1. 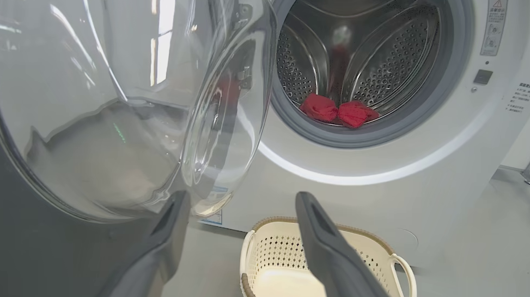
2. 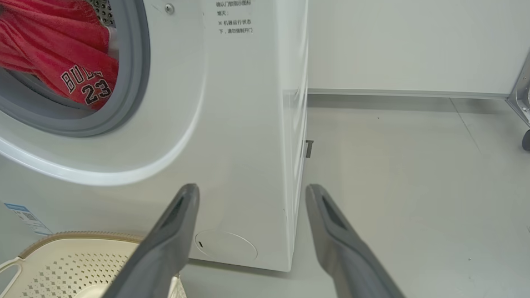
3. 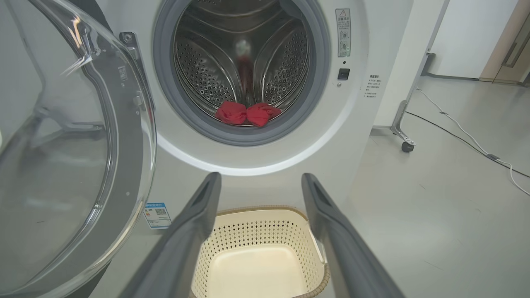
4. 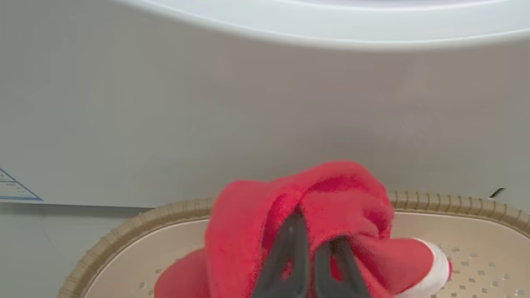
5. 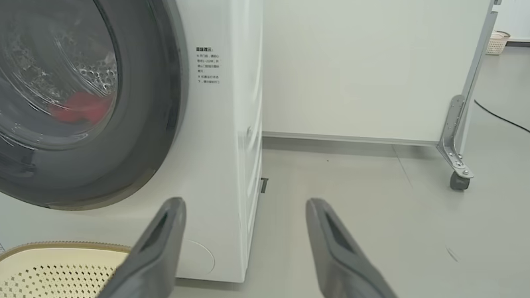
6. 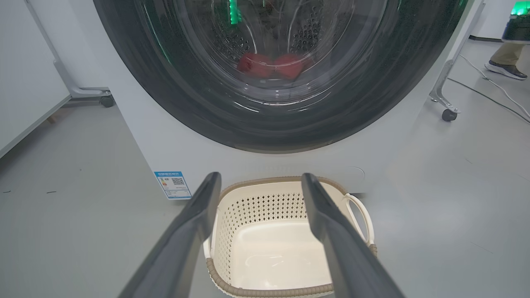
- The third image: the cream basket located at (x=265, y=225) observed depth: 53 cm
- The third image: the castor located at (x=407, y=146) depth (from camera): 102 cm
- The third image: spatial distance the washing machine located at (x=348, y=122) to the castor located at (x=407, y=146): 82 cm
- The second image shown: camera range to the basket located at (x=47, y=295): 40 cm
